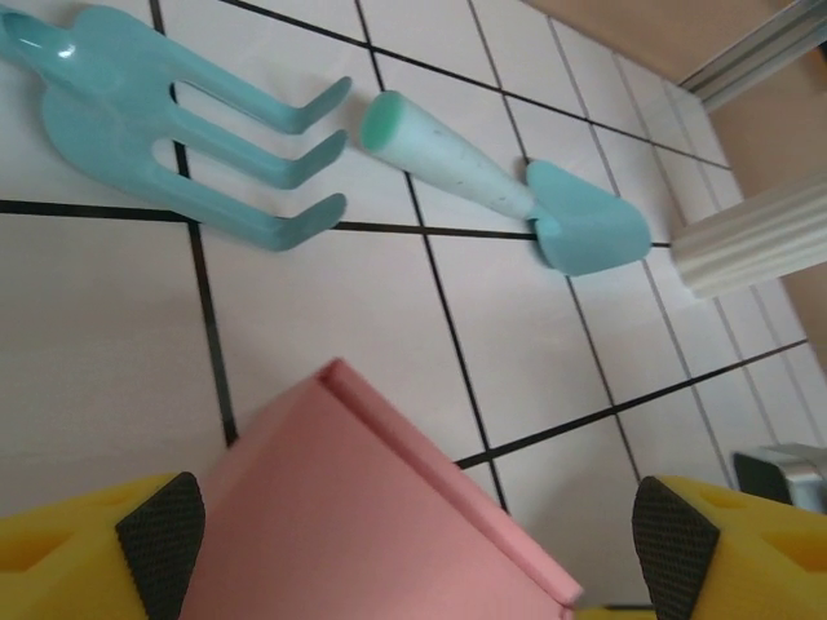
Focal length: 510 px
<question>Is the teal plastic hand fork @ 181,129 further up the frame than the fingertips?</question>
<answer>yes</answer>
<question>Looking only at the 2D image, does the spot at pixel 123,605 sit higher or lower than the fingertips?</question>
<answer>lower</answer>
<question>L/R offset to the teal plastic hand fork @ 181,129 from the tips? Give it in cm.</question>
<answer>left 7.8 cm</answer>
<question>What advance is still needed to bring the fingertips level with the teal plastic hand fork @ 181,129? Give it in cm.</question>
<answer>10.8 cm</answer>
